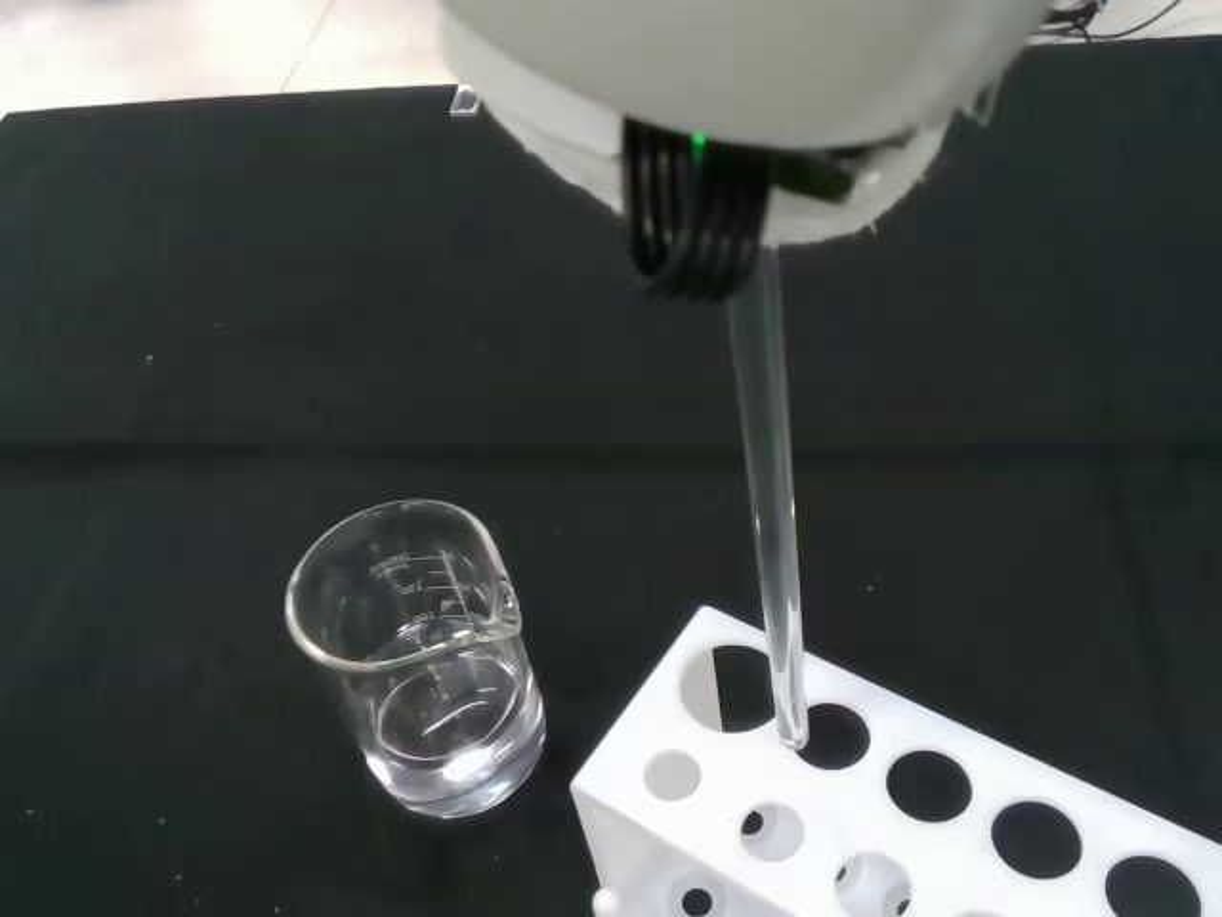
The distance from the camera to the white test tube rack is 31cm.
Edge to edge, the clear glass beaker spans 6cm.
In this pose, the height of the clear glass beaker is 10cm.
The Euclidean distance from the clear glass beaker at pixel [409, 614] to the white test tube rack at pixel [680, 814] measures 15cm.
